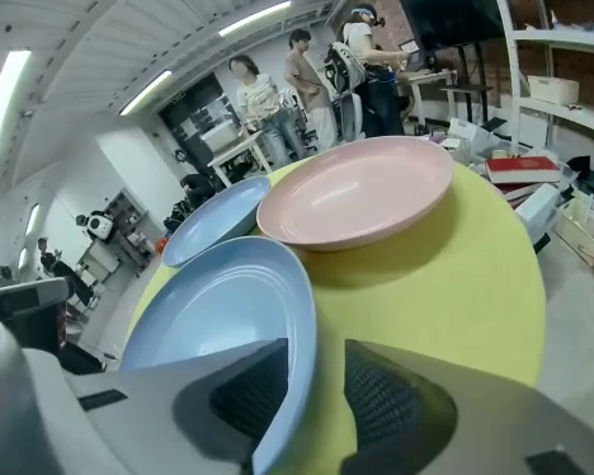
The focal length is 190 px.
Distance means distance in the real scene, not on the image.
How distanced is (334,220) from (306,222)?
0.038 m

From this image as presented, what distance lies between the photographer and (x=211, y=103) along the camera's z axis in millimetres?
4183

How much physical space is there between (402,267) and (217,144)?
2238mm

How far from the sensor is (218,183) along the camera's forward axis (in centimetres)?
238.7

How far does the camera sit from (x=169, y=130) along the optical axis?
435.4 centimetres

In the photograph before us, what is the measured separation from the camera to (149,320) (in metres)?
0.166

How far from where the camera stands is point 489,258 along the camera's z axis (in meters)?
0.104

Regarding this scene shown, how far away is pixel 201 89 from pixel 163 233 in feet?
11.877

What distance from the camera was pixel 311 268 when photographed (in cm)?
18.6

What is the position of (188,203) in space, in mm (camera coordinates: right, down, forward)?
(-2257, -707, 3746)

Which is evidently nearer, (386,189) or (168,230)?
(386,189)

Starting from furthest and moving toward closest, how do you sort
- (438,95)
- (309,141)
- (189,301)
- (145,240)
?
(309,141)
(145,240)
(438,95)
(189,301)

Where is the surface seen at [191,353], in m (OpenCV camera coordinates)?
(-0.101, 0.106, 0.151)

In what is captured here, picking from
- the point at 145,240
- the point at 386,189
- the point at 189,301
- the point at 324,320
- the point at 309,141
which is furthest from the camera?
the point at 309,141

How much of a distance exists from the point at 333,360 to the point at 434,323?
7.3 cm

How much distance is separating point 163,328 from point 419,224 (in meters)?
0.277

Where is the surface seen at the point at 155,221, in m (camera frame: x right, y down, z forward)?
(-2.650, -0.317, 3.209)

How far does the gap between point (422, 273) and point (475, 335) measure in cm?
5.9

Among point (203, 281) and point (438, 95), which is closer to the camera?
point (203, 281)

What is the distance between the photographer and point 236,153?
1.899 m

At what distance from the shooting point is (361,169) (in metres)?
0.279

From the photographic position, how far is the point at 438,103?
1.835 m

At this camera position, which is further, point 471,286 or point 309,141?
point 309,141
